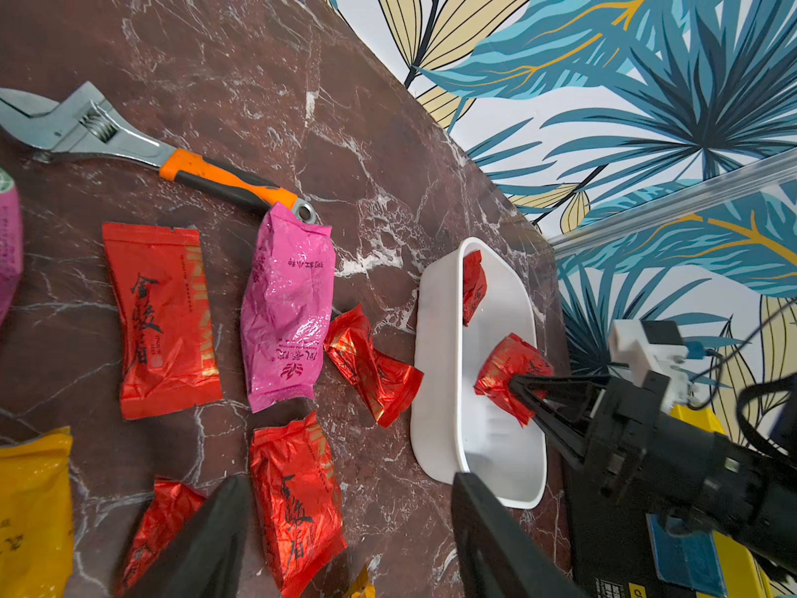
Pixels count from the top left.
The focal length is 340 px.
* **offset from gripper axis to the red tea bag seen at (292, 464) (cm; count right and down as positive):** (-3.9, 11.0)
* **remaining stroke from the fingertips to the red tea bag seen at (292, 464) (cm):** 9.3
